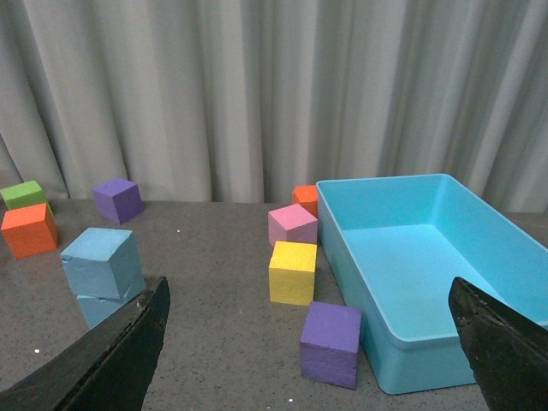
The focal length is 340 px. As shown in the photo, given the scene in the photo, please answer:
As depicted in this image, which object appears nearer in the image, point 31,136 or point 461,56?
point 461,56

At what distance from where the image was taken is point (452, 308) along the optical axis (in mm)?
98

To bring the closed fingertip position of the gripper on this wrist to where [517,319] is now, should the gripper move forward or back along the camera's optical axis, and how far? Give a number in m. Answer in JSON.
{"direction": "back", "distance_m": 0.022}

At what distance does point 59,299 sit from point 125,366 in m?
0.49

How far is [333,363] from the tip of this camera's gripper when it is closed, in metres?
0.28

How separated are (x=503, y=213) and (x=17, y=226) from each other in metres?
0.87

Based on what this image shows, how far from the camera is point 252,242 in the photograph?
1.935 ft

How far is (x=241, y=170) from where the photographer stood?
0.69m

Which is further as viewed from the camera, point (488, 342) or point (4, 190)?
point (4, 190)

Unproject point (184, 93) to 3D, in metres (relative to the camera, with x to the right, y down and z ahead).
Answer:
(-0.161, -0.208, 0.608)

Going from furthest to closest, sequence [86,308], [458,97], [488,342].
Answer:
[458,97] > [86,308] > [488,342]

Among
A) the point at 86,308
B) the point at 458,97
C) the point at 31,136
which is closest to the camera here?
the point at 86,308

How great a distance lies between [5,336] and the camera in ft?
1.39

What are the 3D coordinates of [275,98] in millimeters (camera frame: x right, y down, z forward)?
(2, -215, 654)

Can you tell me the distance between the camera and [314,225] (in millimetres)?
538

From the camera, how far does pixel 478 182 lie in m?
0.69

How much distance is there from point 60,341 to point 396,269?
47.0 cm

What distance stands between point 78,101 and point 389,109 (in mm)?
558

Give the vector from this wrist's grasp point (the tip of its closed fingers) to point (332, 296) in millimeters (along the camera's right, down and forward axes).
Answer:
(73, 99, 375)

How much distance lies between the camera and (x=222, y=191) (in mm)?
744

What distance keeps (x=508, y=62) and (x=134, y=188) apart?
0.71 m

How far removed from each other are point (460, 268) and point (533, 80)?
37.7 centimetres

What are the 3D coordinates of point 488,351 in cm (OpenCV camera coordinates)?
(5.3, 3.5, 8.3)

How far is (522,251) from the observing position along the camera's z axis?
17.02 inches

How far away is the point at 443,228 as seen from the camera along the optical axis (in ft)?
1.95

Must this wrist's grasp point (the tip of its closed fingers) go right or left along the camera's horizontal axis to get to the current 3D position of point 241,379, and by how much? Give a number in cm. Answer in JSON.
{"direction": "left", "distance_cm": 4.4}

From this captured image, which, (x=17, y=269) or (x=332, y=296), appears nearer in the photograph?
(x=332, y=296)
